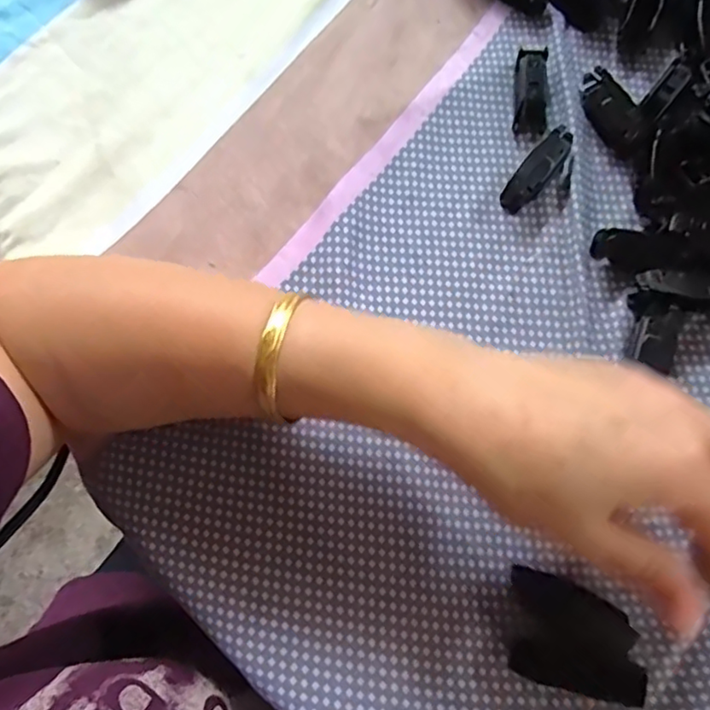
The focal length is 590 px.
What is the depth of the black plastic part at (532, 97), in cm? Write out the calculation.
Endpoints: (532, 50), (529, 133)
True span ≈ 4.6 cm
Apparent span = √((532 - 529)² + (133 - 50)²) = 83 px
Depth = focal length · true span / apparent span = 590 · 4.6 / 83 = 32.7 cm
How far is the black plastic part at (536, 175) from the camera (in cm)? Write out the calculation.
Endpoints: (501, 207), (573, 135)
True span ≈ 5.3 cm
Apparent span = √((573 - 501)² + (207 - 135)²) = 102 px
Depth = focal length · true span / apparent span = 590 · 5.3 / 102 = 30.7 cm
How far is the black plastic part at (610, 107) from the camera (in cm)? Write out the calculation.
Endpoints: (583, 75), (640, 148)
True span ≈ 5.0 cm
Apparent span = √((640 - 583)² + (148 - 75)²) = 93 px
Depth = focal length · true span / apparent span = 590 · 5.0 / 93 = 31.7 cm
